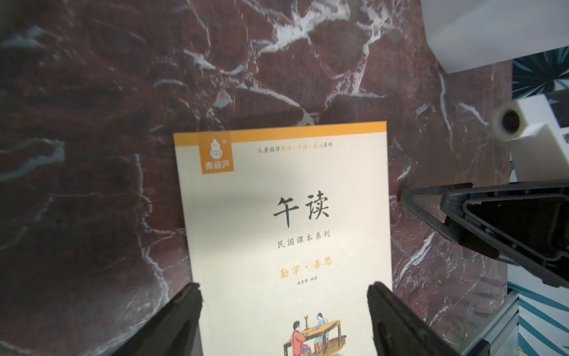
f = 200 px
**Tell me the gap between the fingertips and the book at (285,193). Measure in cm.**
~7.8 cm

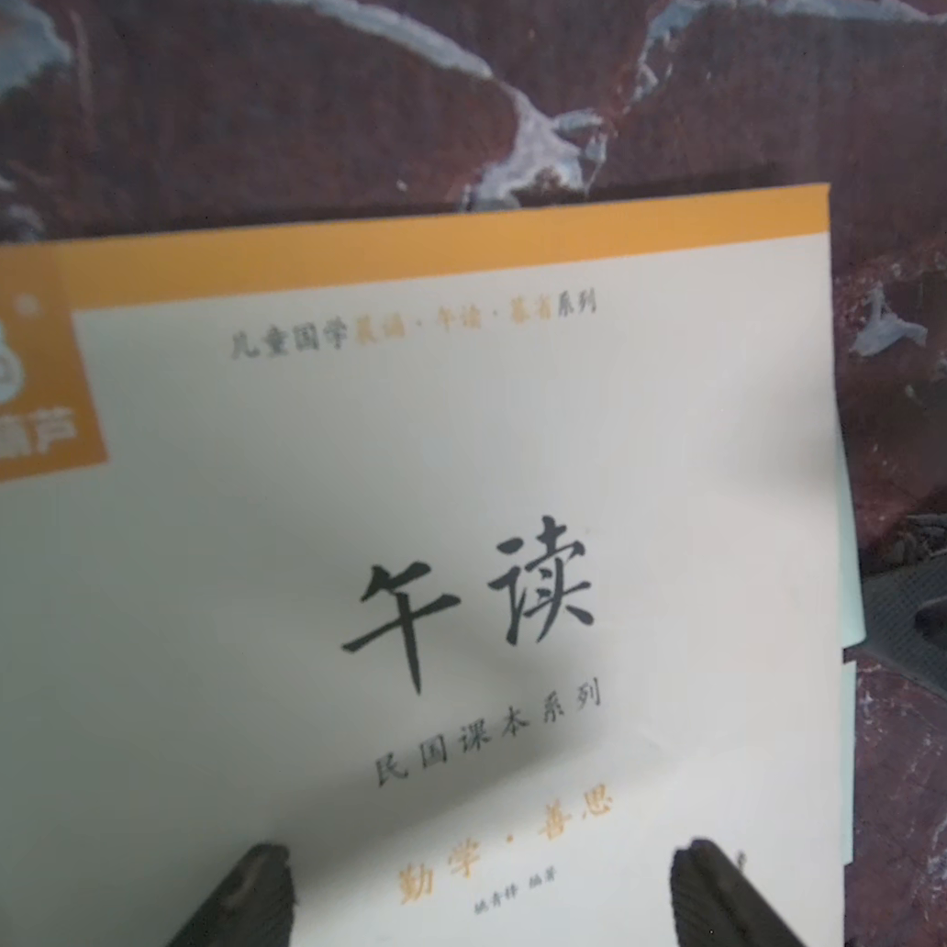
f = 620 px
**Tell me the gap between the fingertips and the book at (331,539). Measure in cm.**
~5.2 cm

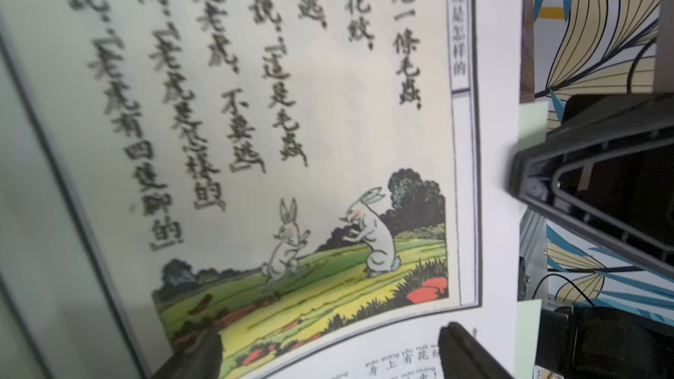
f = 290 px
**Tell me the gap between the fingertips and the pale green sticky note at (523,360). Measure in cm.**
~12.7 cm

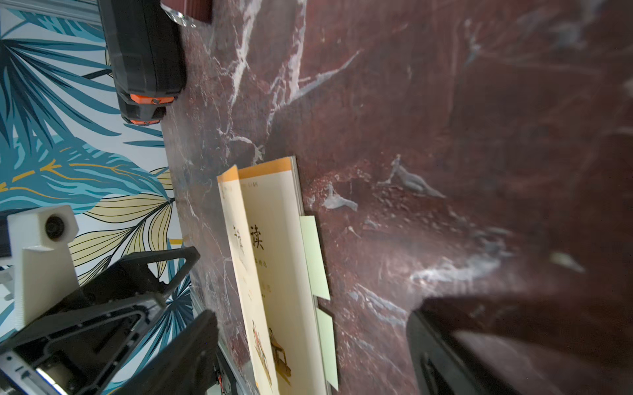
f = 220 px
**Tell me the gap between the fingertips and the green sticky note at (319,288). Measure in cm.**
~5.3 cm

